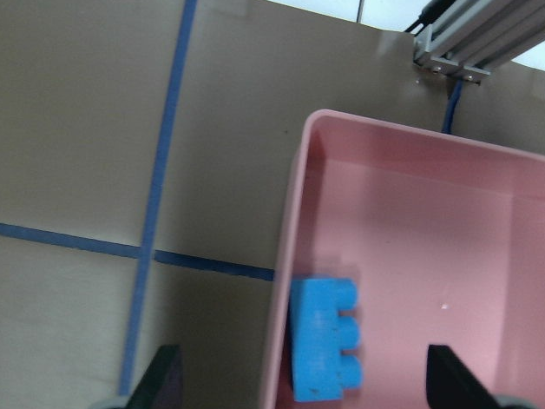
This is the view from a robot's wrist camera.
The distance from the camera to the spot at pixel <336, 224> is 14.0 inches.
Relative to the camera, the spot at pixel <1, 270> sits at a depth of 13.0 inches.
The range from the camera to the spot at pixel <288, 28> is 14.2 inches.
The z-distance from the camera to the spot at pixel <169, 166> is 13.6 inches.
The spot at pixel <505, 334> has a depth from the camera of 14.6 inches.
